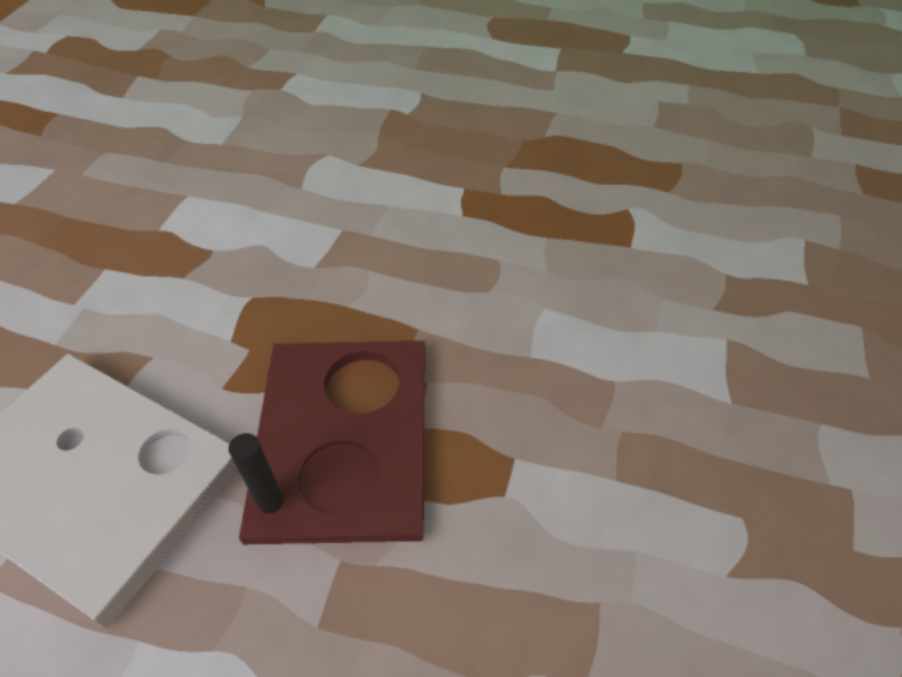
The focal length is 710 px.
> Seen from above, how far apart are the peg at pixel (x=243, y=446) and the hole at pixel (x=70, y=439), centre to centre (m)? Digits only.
0.137
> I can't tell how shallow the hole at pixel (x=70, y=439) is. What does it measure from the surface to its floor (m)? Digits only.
0.009
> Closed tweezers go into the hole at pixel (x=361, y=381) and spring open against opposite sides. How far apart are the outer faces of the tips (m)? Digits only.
0.051
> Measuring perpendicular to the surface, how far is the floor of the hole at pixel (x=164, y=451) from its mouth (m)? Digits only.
0.008
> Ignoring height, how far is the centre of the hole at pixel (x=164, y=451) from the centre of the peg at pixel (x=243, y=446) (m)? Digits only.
0.076
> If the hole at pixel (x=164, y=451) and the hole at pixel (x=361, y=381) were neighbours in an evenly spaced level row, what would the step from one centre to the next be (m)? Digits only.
0.130
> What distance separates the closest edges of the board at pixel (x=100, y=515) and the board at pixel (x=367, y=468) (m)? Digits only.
0.007
